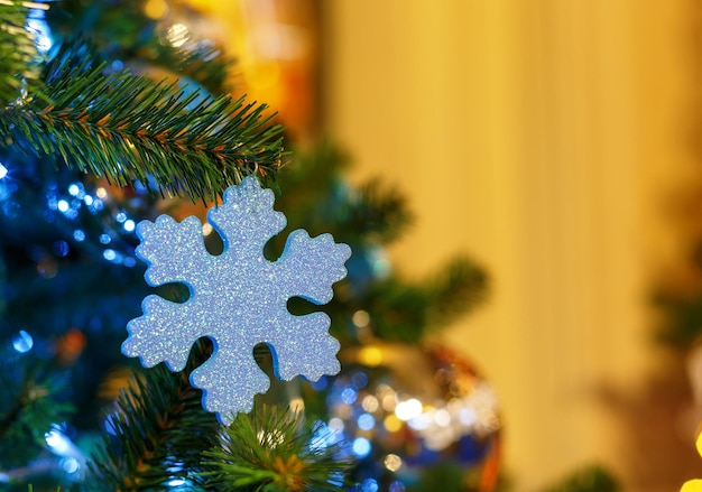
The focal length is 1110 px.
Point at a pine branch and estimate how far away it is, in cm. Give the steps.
Location: (422, 302)
Edges: (348, 315), (487, 281)
Size in the image = √((487 - 348)² + (315 - 281)²) = 143 px
Physical size ≈ 8.7 cm
Depth = focal length · physical size / size in the image = 1110 · 8.7 / 143 = 67.5 cm
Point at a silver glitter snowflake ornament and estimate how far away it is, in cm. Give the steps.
Location: (237, 298)
Edges: (181, 370), (284, 215)
Size in the image = √((284 - 181)² + (370 - 215)²) = 186 px
Physical size ≈ 7.6 cm
Depth = focal length · physical size / size in the image = 1110 · 7.6 / 186 = 45.4 cm
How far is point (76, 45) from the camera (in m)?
0.493
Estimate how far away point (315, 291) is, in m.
0.464
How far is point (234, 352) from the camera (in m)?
0.451
